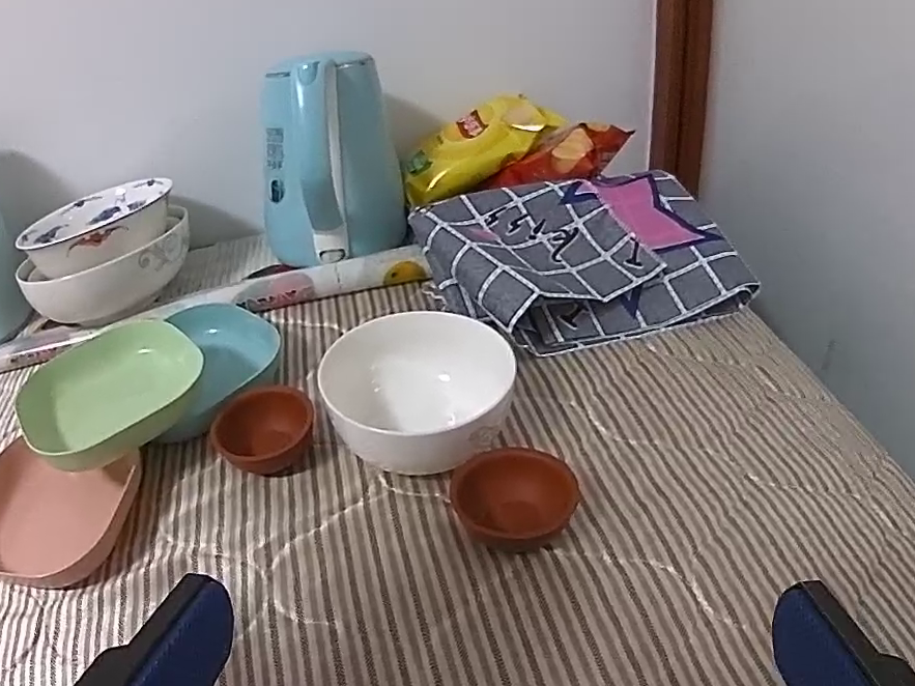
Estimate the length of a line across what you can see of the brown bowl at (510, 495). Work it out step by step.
Actual size ≈ 7.1 cm
Edge pixels: (450, 498), (578, 498)
Apparent size = 578 − 450 = 128 px
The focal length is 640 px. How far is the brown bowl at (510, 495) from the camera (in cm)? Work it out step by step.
Depth = focal length × actual size / apparent size = 640 × 7.1 / 128 = 35.5 cm
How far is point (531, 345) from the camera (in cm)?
49.0
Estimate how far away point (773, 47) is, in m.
0.560
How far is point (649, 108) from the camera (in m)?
0.759
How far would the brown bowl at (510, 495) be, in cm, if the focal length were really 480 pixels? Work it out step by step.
Depth = focal length × actual size / apparent size = 480 × 7.1 / 128 = 26.6 cm
